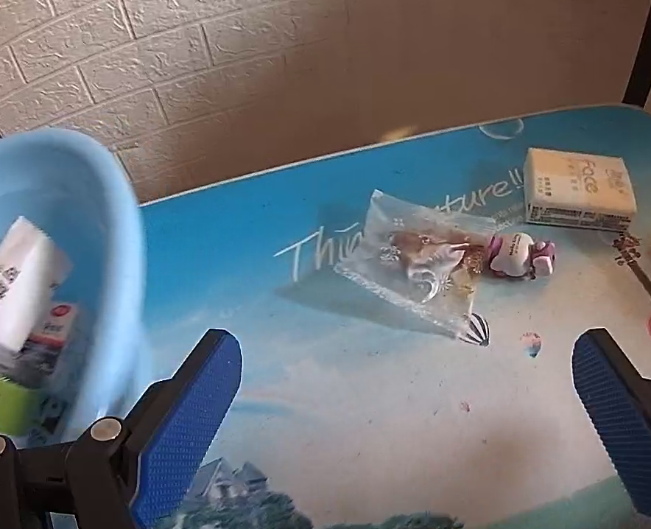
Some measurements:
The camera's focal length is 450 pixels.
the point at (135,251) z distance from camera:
13.8 cm
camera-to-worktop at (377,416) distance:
18.9 cm
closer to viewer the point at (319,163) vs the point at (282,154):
The point at (319,163)
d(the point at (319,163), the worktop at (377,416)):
17.2 cm
